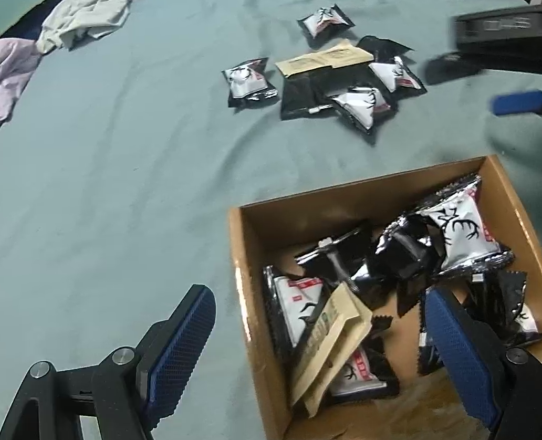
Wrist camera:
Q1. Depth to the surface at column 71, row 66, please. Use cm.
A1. 49.9 centimetres

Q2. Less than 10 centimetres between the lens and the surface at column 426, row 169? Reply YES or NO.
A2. NO

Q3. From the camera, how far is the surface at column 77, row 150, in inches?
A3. 14.1 inches

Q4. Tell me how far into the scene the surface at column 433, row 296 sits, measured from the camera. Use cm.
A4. 10.3 centimetres

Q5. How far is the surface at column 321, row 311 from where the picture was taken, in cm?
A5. 19.0 centimetres

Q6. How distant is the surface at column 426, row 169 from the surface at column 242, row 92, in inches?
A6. 8.3 inches

